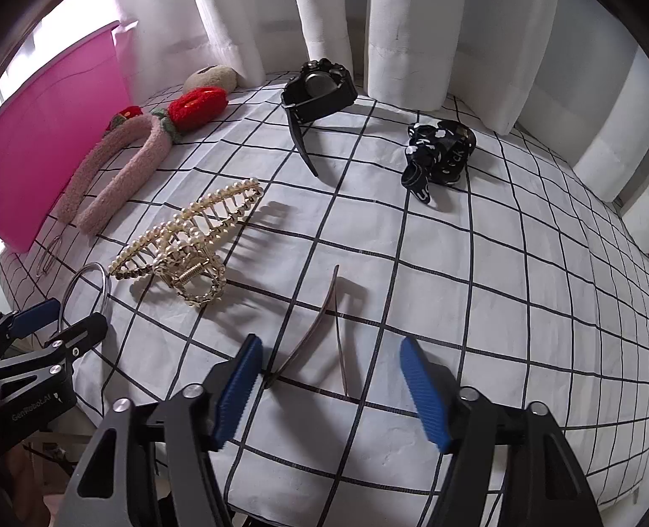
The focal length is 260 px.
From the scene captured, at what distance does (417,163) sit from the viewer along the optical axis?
162 mm

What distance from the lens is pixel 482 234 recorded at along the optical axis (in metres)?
0.151

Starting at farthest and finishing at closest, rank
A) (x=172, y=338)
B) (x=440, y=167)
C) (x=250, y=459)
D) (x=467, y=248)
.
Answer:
(x=440, y=167), (x=467, y=248), (x=172, y=338), (x=250, y=459)

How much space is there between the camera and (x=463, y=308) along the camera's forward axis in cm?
12.7

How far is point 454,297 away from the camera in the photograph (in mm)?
131

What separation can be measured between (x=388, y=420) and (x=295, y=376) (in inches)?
1.90

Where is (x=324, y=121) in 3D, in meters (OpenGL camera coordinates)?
(0.000, 0.132, -0.216)

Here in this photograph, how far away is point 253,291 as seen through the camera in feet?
0.445

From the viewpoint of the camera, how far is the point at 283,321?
0.418ft

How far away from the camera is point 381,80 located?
213 mm

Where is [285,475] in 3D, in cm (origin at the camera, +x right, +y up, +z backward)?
(-1.9, -9.6, -8.8)

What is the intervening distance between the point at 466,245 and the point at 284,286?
0.114m

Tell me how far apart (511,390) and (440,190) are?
5.56 inches

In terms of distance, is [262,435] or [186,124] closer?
[262,435]

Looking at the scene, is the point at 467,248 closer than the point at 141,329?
No

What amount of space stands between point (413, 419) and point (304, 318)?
0.074 metres

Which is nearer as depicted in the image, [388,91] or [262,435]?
[262,435]

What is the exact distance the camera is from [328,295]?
133 millimetres

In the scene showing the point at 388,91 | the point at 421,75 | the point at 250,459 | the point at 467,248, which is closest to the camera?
the point at 250,459

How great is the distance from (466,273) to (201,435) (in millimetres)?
151

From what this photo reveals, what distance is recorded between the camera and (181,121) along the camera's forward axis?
0.655 ft

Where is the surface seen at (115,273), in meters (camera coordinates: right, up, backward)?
(-0.133, -0.003, -0.126)

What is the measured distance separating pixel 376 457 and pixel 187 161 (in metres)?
0.252
